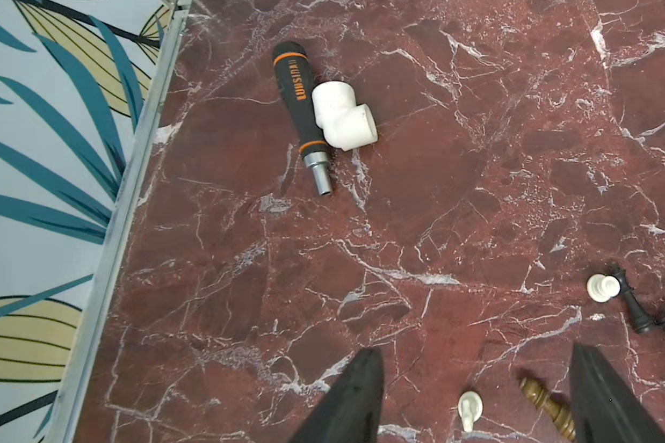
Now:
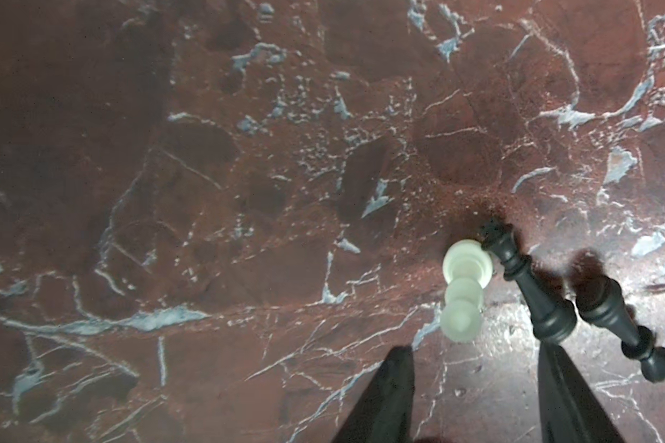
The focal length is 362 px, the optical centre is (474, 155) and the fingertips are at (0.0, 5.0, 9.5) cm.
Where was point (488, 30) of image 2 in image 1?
[619, 186]
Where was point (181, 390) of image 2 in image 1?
[430, 323]
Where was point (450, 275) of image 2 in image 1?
[593, 290]
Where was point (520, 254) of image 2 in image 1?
[629, 287]
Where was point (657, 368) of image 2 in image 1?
out of view
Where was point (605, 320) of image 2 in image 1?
out of view
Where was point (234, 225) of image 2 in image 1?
[488, 241]
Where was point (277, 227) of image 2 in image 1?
[508, 247]
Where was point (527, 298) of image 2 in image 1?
[630, 310]
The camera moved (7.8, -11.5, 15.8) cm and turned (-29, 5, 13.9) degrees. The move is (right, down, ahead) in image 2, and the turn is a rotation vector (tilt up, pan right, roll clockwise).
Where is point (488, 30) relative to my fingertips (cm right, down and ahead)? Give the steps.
Same point in image 1: (619, 186)
Lens distortion: small
With the camera's turn undone = (619, 186) rotated by (29, -5, -13.9) degrees = (577, -40)
Parallax in x = 577 - 488 = 89 px
Pixels from centre = 577 - 474 = 103 px
Depth = (focal length · move right - pixels from centre · move ahead) / parallax = (362 · 7.8 - 103 · 15.8) / 89 = (2823.6 - 1627.4) / 89 = 1196.2 / 89 = 13.4 cm
Right of the camera ≈ 0.5 cm
Down from the camera ≈ -4.3 cm
Offset = (right, down, depth) - fingertips = (0.5, -4.3, 13.4) - (0.0, 5.0, 9.5) = (0.5, -9.3, 3.9) cm
Between the fingers? no
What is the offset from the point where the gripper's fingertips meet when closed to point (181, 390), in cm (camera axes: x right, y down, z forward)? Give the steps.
Same point in image 1: (430, 323)
Lens distortion: small
With the camera's turn undone = (430, 323) rotated by (29, -5, -13.9) degrees = (420, 140)
Parallax in y = 140 - 390 = -250 px
Pixels from centre = 140 - 155 = -15 px
Depth = (focal length · move down - pixels from centre · move ahead) / parallax = (362 · (-11.5) - (-15) · 15.8) / (-250) = (-4163 - (-237)) / (-250) = -3926 / (-250) = 15.7 cm
Right of the camera ≈ -12.8 cm
Down from the camera ≈ 9.6 cm
Offset = (right, down, depth) - fingertips = (-12.8, 9.6, 15.7) - (0.0, 5.0, 9.5) = (-12.8, 4.6, 6.2) cm
Between the fingers? no
